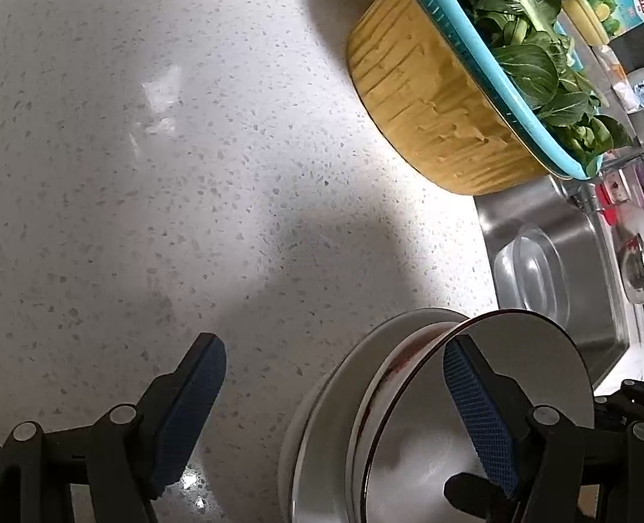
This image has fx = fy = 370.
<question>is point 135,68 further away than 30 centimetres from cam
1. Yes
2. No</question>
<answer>2</answer>
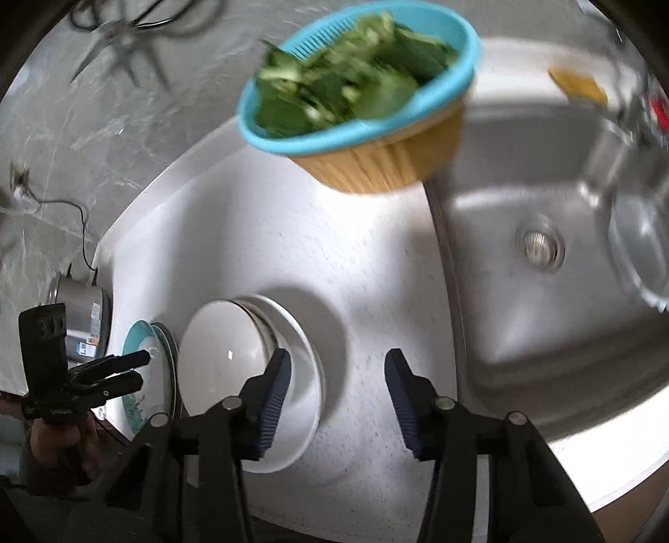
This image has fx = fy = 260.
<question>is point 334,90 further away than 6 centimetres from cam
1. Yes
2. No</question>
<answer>1</answer>
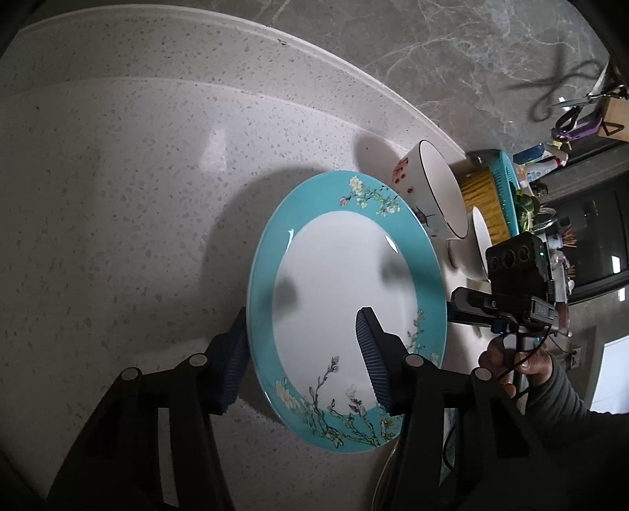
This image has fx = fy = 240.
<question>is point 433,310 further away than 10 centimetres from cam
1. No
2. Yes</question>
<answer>2</answer>
